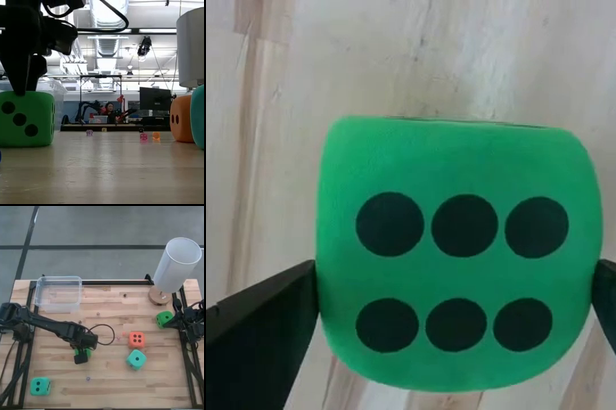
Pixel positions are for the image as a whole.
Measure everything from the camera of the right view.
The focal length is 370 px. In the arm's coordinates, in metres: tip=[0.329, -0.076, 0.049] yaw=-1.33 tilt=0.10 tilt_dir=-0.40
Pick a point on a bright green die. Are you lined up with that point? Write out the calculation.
Bright green die: at (454, 262)
Going straight down, the gripper lands at: (458, 272)
Error right in the picture ≈ -0.004 m
Error up in the picture ≈ 0.009 m
Picture right, in the arm's axes = (cos(yaw), sin(yaw)) = (cos(-1.33), sin(-1.33)) = (0.238, -0.971)
Picture up, in the arm's axes = (-sin(yaw), cos(yaw)) = (0.971, 0.238)
Move = error right × picture right + error up × picture up = -0.004 × (0.238, -0.971) + 0.009 × (0.971, 0.238) = (0.008, 0.006) m
Goal = tip + move = (0.329, -0.076) + (0.008, 0.006) = (0.337, -0.070) m
Length of the move = √(0.008² + 0.006²) = 0.010 m
Lined up (within 0.02 m)? 0.010 < 0.02, so yes
